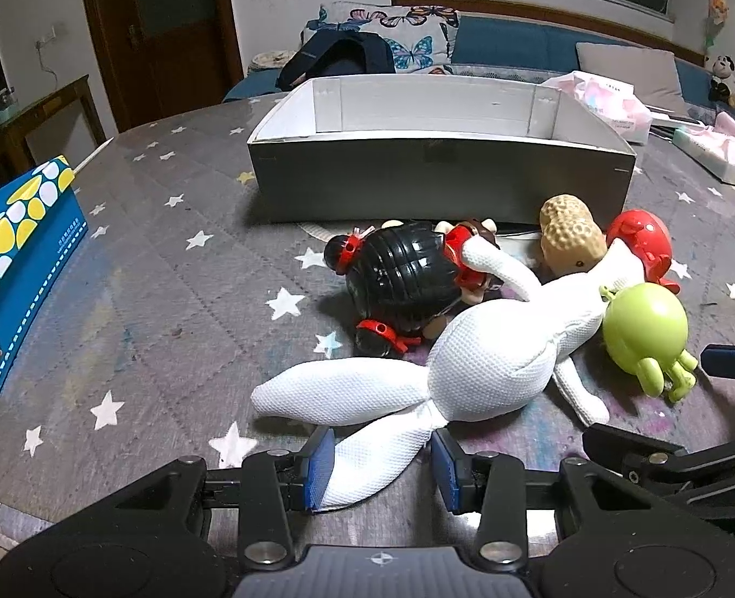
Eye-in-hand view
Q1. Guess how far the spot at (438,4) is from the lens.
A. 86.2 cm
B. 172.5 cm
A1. B

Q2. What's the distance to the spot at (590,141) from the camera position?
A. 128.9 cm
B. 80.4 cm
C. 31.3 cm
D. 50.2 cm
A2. C

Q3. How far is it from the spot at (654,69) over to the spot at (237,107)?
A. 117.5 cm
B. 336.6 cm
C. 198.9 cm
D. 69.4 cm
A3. C

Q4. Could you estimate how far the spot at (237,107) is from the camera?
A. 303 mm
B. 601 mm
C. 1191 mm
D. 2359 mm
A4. B

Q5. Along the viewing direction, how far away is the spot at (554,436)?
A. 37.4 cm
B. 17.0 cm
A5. B

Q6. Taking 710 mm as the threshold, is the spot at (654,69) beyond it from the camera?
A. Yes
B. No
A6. A

